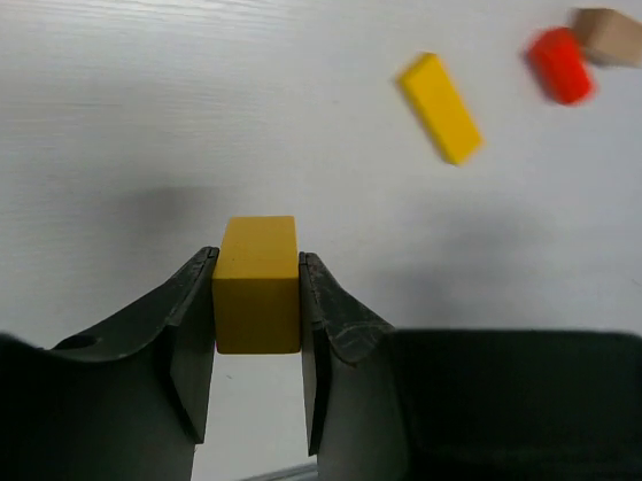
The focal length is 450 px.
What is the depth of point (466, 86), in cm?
30.2
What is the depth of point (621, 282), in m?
0.444
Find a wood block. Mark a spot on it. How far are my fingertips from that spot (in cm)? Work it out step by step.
Where the fingertips would meet: pixel (260, 260), depth ≈ 14.9 cm
Wood block: pixel (612, 38), depth ≈ 29.7 cm
Ahead = object depth - fingertip depth = 29.7 - 14.9 = 14.8 cm
Right of the fingertips ≈ 23.0 cm
Down from the fingertips ≈ -13.1 cm
Distance = sqrt(ahead^2 + right^2 + down^2) = sqrt(14.8^2 + 23.0^2 + (-13.1)^2) = 30.3 cm
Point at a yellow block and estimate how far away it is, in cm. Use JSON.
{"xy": [255, 273], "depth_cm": 12.2}
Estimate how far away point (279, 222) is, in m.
0.161
